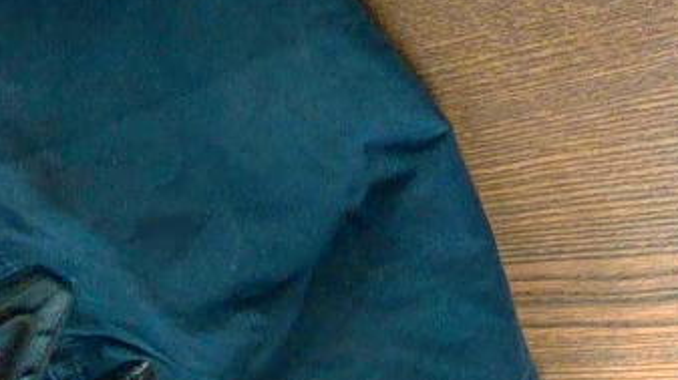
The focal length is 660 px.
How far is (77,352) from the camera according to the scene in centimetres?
33.5

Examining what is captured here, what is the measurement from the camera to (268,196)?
24.6 centimetres

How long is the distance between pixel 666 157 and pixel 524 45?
2.34 inches

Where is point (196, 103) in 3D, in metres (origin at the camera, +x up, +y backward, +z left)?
(0.031, -0.241, 0.049)

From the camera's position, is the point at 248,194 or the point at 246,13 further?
the point at 248,194

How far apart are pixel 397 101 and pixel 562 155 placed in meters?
0.059

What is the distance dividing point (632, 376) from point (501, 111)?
112mm

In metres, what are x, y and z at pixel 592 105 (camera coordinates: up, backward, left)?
(0.027, -0.203, -0.083)

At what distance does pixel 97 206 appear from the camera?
281 mm

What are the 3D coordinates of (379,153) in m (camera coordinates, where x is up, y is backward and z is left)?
(0.012, -0.224, -0.014)

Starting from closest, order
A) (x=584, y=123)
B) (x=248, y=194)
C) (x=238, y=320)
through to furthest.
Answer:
(x=584, y=123) < (x=248, y=194) < (x=238, y=320)

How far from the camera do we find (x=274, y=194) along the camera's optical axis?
24.4cm

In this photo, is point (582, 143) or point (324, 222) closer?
point (582, 143)

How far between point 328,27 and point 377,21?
0.82 inches

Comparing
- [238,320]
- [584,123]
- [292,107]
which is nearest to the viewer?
[584,123]

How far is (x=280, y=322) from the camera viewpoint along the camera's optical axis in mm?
264

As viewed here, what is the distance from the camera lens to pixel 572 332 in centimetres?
23.8

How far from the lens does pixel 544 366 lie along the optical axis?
249 millimetres

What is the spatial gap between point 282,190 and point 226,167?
2.3cm

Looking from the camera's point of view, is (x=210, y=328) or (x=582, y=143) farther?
(x=210, y=328)

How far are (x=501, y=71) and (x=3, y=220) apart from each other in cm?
22.6

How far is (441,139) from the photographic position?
22.2 cm

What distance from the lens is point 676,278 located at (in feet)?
0.694
